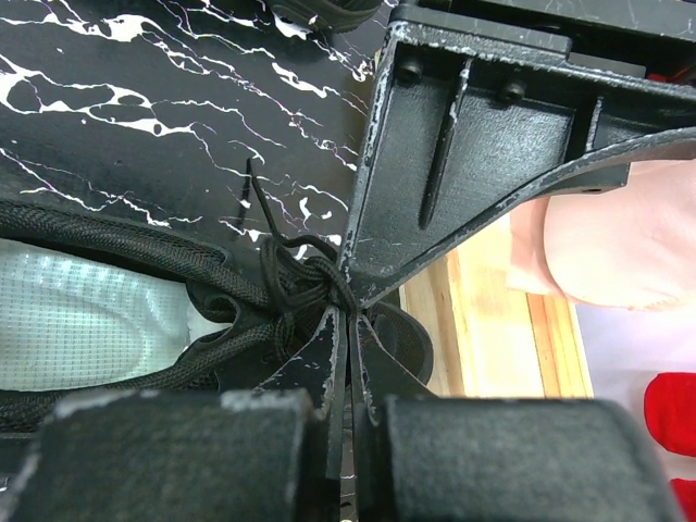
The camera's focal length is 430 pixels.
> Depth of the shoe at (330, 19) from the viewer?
352 millimetres
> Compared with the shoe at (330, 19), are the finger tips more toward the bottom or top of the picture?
bottom
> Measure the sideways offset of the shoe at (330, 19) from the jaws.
16 millimetres to the left
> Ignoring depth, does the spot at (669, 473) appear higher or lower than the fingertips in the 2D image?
lower
